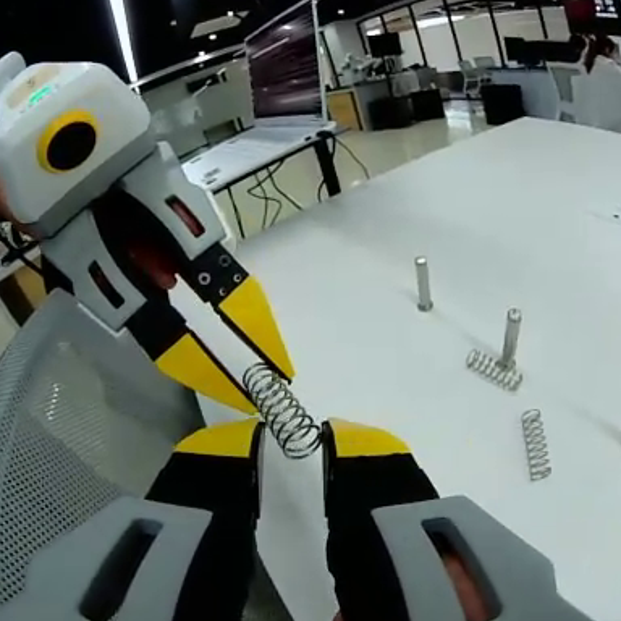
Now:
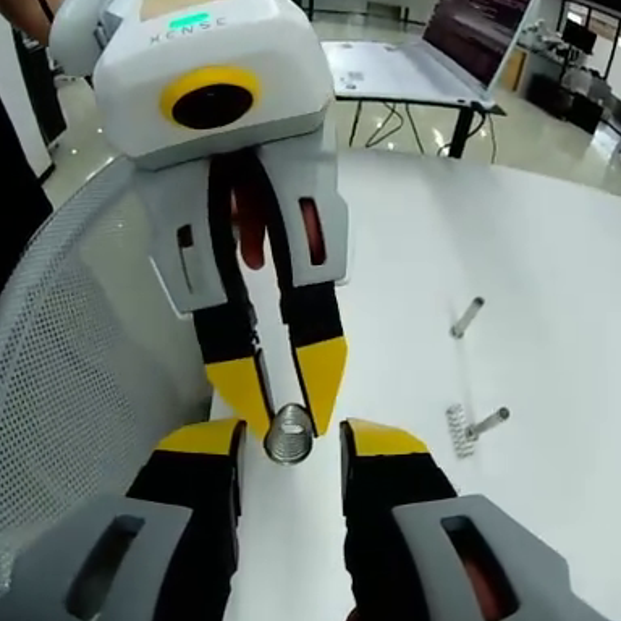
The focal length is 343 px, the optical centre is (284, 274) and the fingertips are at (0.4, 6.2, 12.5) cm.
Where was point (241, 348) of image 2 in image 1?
[177, 333]
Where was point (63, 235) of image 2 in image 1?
[17, 365]
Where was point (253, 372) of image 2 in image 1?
[199, 351]
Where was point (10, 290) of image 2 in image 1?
out of view
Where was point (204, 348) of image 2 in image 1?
[148, 349]
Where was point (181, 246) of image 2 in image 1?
[96, 279]
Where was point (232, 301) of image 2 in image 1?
[152, 300]
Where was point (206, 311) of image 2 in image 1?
[134, 317]
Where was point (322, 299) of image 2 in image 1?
[218, 259]
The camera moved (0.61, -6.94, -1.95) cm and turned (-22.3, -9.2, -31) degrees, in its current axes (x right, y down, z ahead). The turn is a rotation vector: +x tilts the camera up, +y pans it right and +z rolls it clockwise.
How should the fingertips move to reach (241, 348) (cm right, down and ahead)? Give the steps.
Same point in image 1: (177, 333)
Lens distortion: small
With the camera's turn undone = (177, 333) rotated by (22.3, 9.2, 31) degrees = (251, 155)
Parallax in y = 155 - 348 = -193 px
Pixels from centre = 155 - 274 = -119 px
Depth = (focal length * move down - pixels from centre * move ahead) / parallax = (343 * (-6.94) - (-119) * (-1.95)) / (-193) = (-2380.42 - 232.05) / (-193) = -2612.47 / (-193) = 13.5 cm
Right of the camera = (x - centre x) * depth / focal length = (241 - 284) * 13.5 / 343 = -1.7 cm
Down from the camera = (y - centre y) * depth / focal length = (348 - 274) * 13.5 / 343 = 2.9 cm
From the fingertips = (right, down, depth) - fingertips = (-1.7, 2.9, 13.5) - (0.4, 6.2, 12.5) = (-2.1, -3.3, 1.0) cm
Between the fingers? no
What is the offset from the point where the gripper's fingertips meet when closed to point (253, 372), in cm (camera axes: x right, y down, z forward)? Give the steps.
Same point in image 1: (199, 351)
Lens distortion: small
With the camera's turn undone = (199, 351) rotated by (22.3, 9.2, 31) degrees = (262, 182)
Parallax in y = 182 - 372 = -190 px
Pixels from centre = 182 - 274 = -92 px
Depth = (focal length * move down - pixels from centre * move ahead) / parallax = (343 * (-6.94) - (-92) * (-1.95)) / (-190) = (-2380.42 - 179.4) / (-190) = -2559.82 / (-190) = 13.5 cm
Right of the camera ~ -1.3 cm
Down from the camera ~ 4.0 cm
From the fingertips = (right, down, depth) - fingertips = (-1.3, 4.0, 13.5) - (0.4, 6.2, 12.5) = (-1.7, -2.2, 1.0) cm
Between the fingers? no
